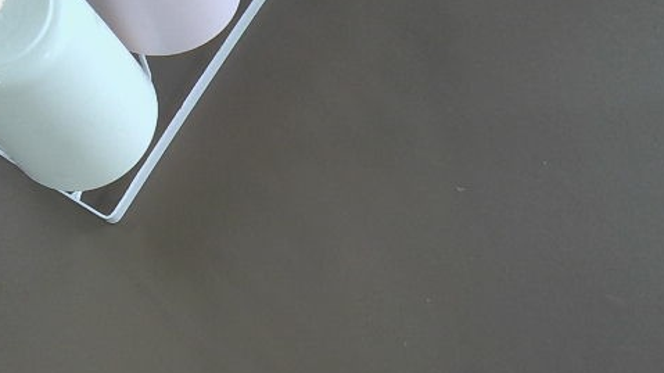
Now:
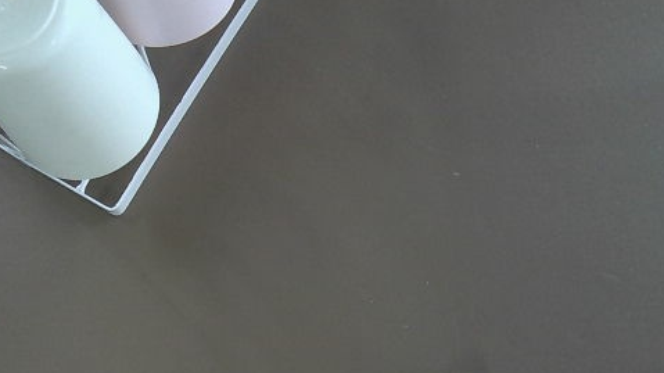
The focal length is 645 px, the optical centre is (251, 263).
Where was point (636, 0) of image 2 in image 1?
[651, 15]
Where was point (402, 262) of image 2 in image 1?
[403, 279]
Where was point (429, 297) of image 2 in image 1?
[429, 315]
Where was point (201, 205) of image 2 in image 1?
[199, 215]
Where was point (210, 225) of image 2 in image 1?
[207, 235]
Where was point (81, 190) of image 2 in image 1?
[76, 197]
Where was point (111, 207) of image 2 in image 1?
[107, 215]
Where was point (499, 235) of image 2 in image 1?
[503, 253]
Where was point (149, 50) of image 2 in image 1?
[149, 58]
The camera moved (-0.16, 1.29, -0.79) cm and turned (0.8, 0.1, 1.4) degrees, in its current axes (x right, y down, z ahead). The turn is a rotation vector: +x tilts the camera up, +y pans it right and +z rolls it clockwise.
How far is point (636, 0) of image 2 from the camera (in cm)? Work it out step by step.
Match in image 1: (651, 15)
Lens distortion: small
Corrected for the turn = (651, 15) rotated by (-0.8, -0.1, -1.4) degrees = (641, 16)
Shift in y = 16 - 0 = 16 px
Pixels from centre = 16 - 263 = -247 px
Depth = (focal length × move down - pixels from centre × move ahead) / shift = (645 × 1.29 - (-247) × (-0.79)) / 16 = (832.05 - 195.13) / 16 = 636.92 / 16 = 39.8 cm
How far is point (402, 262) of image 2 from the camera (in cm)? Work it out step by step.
Match in image 1: (403, 279)
Lens distortion: small
Corrected for the turn = (403, 279) rotated by (-0.8, -0.1, -1.4) degrees = (402, 284)
Shift in y = 284 - 262 = 22 px
Pixels from centre = 284 - 263 = 21 px
Depth = (focal length × move down - pixels from centre × move ahead) / shift = (645 × 1.29 - 21 × (-0.79)) / 22 = (832.05 - (-16.59)) / 22 = 848.64 / 22 = 38.6 cm
